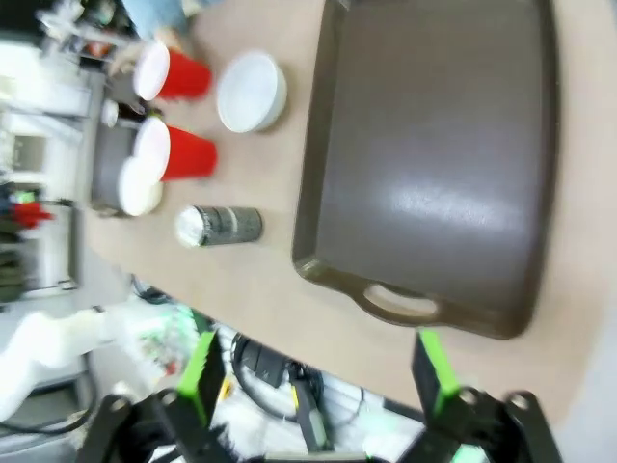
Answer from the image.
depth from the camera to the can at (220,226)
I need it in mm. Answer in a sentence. Along the camera's viewing axis, the can at (220,226) is 429 mm out.
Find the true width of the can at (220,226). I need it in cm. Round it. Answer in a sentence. From the image, the width of the can at (220,226) is estimated at 5 cm.
